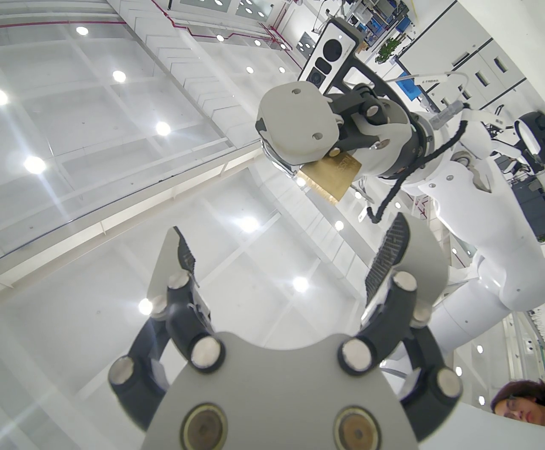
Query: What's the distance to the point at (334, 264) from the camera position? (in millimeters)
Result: It's about 4219 mm away.
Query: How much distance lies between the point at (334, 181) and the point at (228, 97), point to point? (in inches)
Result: Approximately 182.4 in.
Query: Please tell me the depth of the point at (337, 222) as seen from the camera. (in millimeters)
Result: Its depth is about 4720 mm.
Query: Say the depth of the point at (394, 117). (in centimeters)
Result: The depth is 14.7 cm.
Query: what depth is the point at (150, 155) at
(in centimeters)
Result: I'd say 296.9 cm.
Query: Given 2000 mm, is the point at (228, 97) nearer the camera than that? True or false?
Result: false
